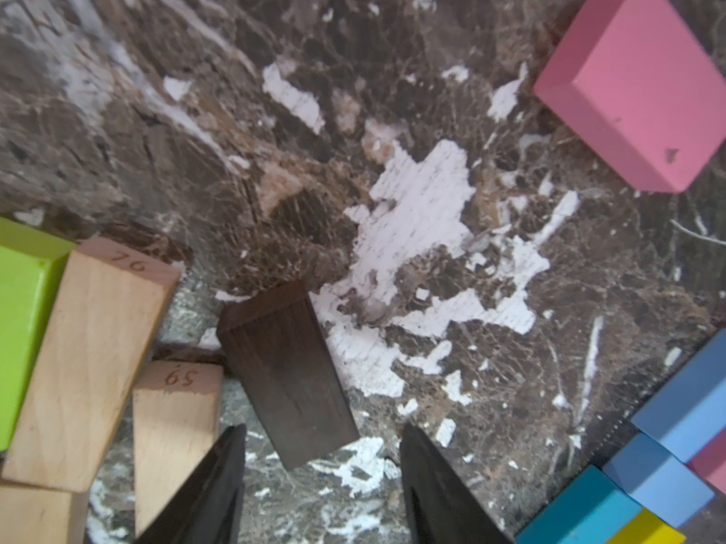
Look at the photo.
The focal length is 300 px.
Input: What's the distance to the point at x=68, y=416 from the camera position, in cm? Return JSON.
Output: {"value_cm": 7.9}
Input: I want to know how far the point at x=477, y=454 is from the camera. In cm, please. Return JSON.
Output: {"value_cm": 15.7}
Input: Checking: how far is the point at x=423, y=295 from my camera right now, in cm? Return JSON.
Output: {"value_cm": 11.9}
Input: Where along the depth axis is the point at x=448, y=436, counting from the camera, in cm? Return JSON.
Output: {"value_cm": 14.8}
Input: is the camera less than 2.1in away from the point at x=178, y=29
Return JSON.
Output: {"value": false}
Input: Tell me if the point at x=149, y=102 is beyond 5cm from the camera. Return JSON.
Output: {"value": true}
